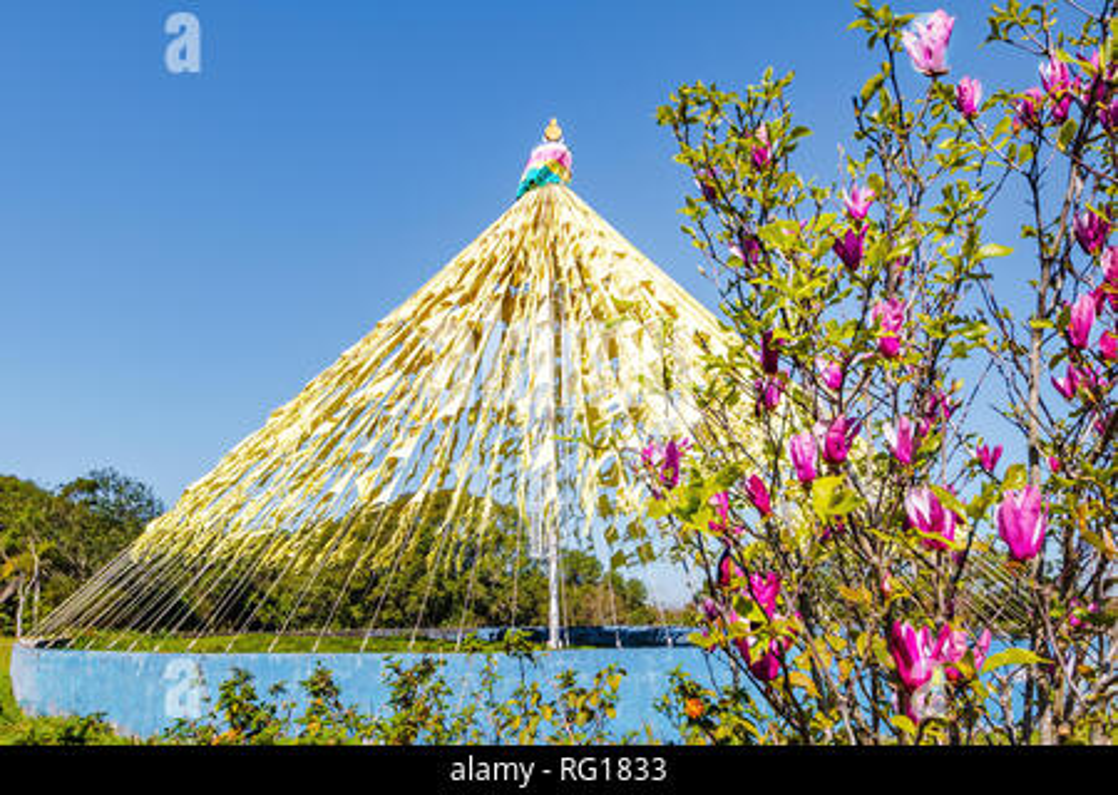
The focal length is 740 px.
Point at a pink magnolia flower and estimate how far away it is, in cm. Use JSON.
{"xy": [1022, 522], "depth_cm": 92.6}
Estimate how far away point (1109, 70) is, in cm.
111.2
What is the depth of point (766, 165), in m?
1.239
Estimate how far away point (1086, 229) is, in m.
1.128
